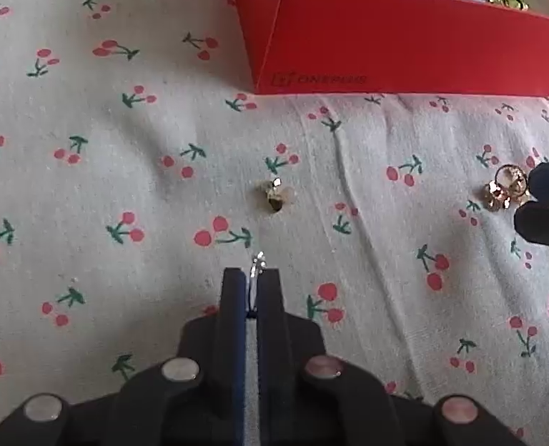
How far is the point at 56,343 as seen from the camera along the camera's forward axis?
0.386ft

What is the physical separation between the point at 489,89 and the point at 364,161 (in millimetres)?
89

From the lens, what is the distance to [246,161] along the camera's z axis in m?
0.153

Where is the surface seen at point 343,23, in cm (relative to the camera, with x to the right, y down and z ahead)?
(2.5, -6.8, 14.1)

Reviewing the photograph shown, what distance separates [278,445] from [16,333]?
0.300 feet

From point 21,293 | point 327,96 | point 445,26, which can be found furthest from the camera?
point 327,96

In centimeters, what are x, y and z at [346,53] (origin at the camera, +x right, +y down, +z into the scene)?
(2.8, -6.3, 15.6)

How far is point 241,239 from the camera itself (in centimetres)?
14.3

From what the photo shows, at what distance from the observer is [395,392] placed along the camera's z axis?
0.426 ft

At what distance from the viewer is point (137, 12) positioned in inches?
6.59

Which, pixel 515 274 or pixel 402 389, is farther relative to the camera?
pixel 515 274

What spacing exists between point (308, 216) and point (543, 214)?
3.52 inches

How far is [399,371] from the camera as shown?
0.133 metres

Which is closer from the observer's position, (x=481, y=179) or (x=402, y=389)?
(x=402, y=389)

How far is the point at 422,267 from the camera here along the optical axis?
15.3 cm

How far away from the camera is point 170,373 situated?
7.8 cm

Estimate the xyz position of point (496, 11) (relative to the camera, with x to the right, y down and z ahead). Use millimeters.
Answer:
(90, -81, 144)

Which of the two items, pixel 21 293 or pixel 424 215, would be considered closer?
pixel 21 293

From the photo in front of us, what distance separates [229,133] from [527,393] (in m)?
0.149

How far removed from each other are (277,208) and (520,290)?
4.11 inches

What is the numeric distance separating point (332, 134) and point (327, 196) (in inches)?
1.01

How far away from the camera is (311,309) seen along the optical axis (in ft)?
0.454

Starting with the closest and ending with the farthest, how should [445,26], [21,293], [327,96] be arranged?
[21,293]
[445,26]
[327,96]
